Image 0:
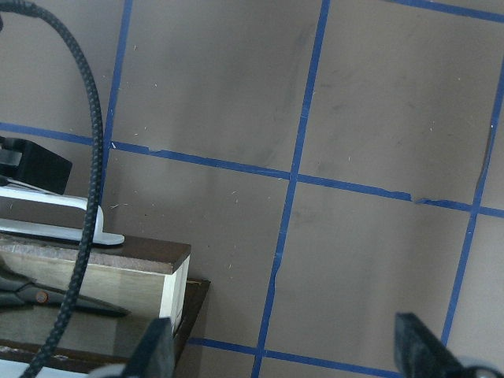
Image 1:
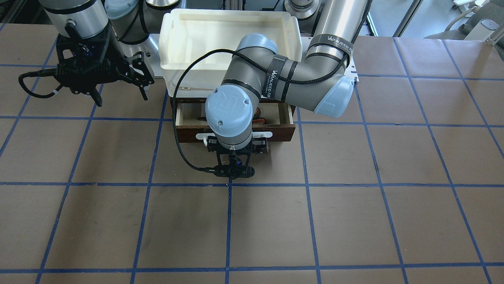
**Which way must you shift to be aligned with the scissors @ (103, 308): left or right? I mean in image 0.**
I'm going with left.

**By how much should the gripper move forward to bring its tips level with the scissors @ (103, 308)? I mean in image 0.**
The scissors @ (103, 308) is 7.3 in ahead.

